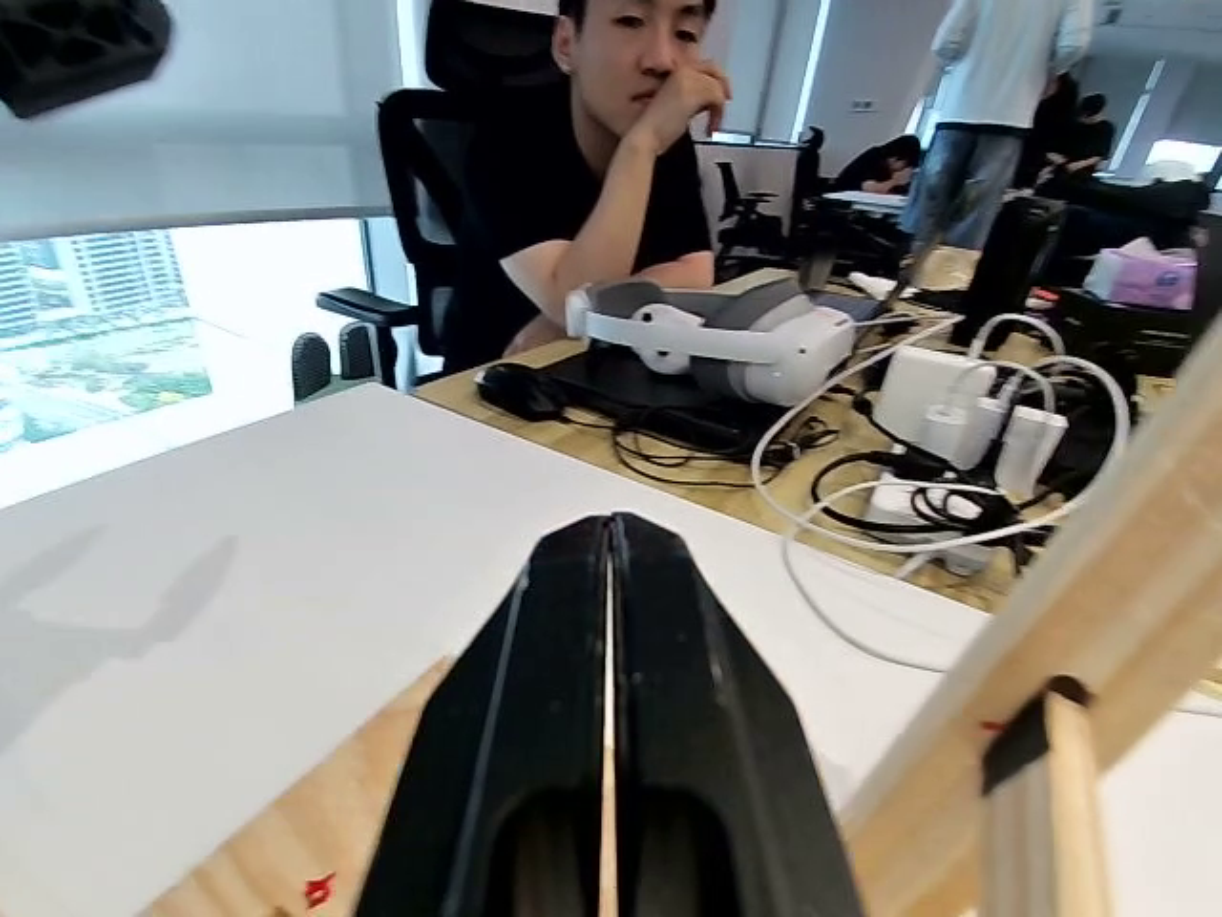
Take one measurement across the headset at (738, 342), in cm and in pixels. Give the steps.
Actual size ≈ 23.8 cm
Endpoints: (608, 342), (854, 342)
Size in the image = 854 - 608 = 246 px
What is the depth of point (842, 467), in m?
0.507
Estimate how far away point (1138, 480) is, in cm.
9.5
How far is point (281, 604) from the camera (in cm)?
32.1
